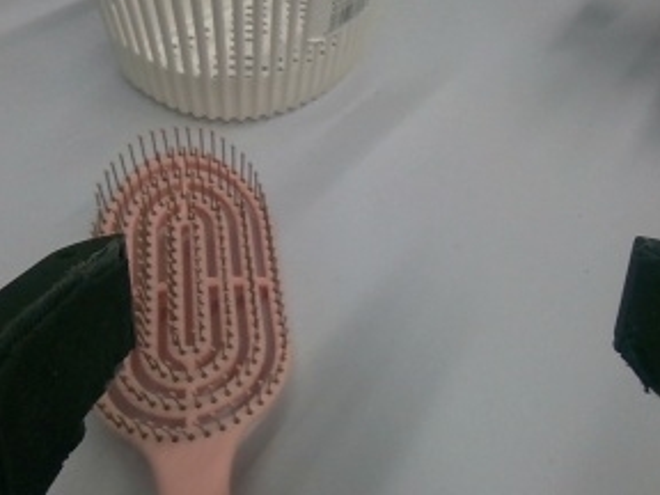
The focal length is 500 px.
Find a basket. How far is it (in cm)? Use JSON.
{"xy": [237, 24], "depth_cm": 20.5}
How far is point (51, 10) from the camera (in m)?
0.294
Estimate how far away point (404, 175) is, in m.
0.256
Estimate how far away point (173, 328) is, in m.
0.181
